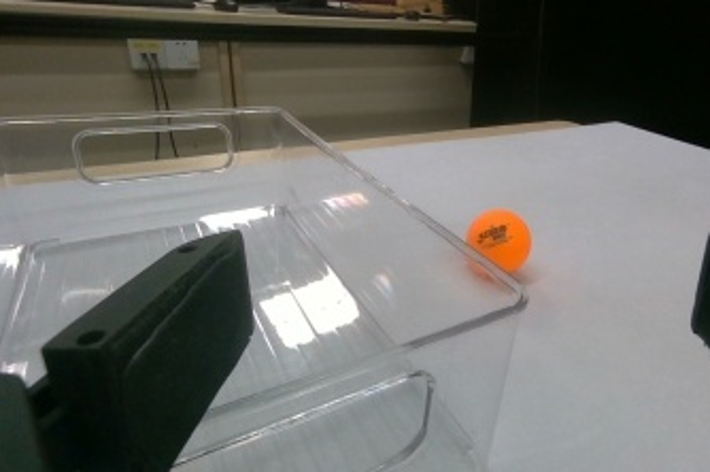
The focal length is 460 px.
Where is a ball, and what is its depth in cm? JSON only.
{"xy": [498, 237], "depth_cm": 27.0}
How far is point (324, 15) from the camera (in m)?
1.574
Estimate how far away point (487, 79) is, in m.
1.462
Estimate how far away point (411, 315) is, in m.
0.201
